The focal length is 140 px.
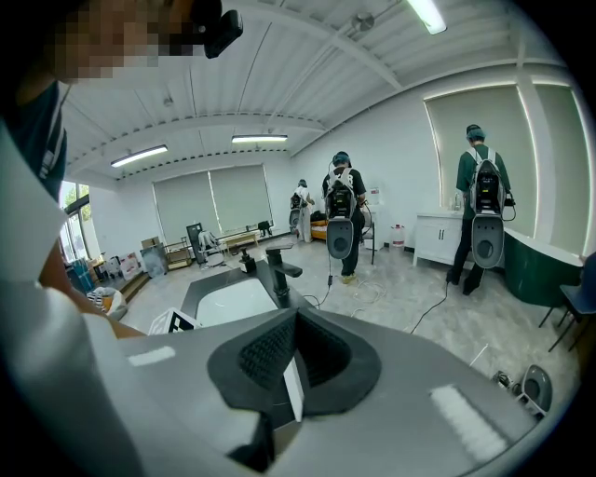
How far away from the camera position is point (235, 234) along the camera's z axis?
447.1cm

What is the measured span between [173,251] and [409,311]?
17.435ft

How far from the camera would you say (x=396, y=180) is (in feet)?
7.036

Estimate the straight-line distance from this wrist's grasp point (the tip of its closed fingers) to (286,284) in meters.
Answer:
0.474

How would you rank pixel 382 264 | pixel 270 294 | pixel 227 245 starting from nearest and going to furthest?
pixel 270 294
pixel 382 264
pixel 227 245

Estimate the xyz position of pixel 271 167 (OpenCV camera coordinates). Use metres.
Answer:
(-0.897, -2.461, 4.542)

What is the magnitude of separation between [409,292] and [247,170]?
5094 mm

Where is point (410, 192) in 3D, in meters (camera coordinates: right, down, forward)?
(1.951, -0.794, 1.996)

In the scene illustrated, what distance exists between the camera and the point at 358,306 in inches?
54.04

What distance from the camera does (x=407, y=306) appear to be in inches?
46.02

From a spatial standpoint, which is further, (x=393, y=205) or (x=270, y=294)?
(x=393, y=205)

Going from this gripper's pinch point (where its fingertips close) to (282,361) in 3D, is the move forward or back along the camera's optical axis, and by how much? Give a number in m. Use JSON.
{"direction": "back", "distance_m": 0.039}

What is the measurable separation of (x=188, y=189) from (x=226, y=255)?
239.8 centimetres

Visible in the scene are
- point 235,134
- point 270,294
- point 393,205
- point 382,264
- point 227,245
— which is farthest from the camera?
point 227,245

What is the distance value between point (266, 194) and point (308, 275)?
3516mm

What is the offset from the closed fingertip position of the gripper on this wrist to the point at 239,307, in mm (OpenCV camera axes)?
(-240, 246, 439)

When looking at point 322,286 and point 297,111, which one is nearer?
point 322,286

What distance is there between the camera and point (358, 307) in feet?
4.420

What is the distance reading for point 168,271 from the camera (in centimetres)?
314.4

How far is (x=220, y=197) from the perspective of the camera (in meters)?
4.066

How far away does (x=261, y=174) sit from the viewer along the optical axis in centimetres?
450.9

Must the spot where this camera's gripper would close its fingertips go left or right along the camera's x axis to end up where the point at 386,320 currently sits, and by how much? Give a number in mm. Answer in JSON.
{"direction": "right", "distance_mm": 852}

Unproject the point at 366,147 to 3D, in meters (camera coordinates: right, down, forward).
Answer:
(1.415, -1.858, 2.432)

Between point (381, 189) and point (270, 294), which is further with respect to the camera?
point (381, 189)

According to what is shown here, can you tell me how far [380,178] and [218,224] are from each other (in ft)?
14.998

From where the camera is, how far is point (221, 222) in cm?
421.6

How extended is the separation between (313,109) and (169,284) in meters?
4.812
